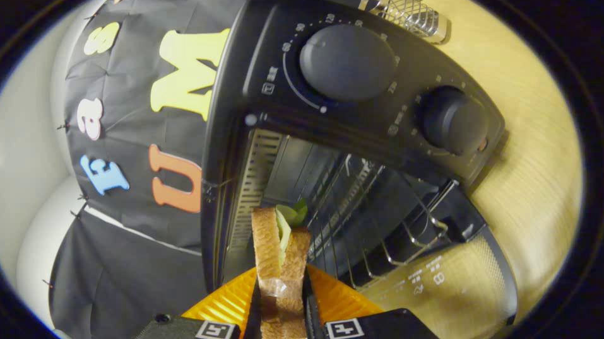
[request] Compute the depth of the sandwich located at (280,271) in camera coordinates. Answer in centimetres. A rough figure will do. Reply in plain English.
[reply] From where the picture was taken, the sandwich located at (280,271) is about 10 centimeters away.
[request] hey which is further back, the spot at (156,258) or the toaster oven located at (353,101)
Reply in plain English.
[reply] Given the spot at (156,258) and the toaster oven located at (353,101), the farther one from the lens is the spot at (156,258).
[request] I want to know how far the orange plate located at (337,300) is from the camera. Answer in centimetres. A rough figure will do. Reply in plain English.
[reply] The orange plate located at (337,300) appears at a camera distance of 8 centimeters.
[request] I want to know how far the spot at (278,276) is from the camera. Answer in centimetres. A rough figure will do. Reply in plain English.
[reply] In camera coordinates, the spot at (278,276) has a depth of 10 centimeters.
[request] Is the spot at (227,314) more remote from the camera than the spot at (178,60)?
[reply] No.
[request] the depth at the spot at (197,102), in centimetres? A rough figure will do. Reply in plain English.
[reply] The depth of the spot at (197,102) is 54 centimeters.
[request] What is the Euclidean distance between the sandwich located at (280,271) and the orange plate located at (337,300), in centimetres? A rough figure will do. Reply in plain English.
[reply] In the real scene, the sandwich located at (280,271) and the orange plate located at (337,300) are separated by 4 centimeters, point to point.
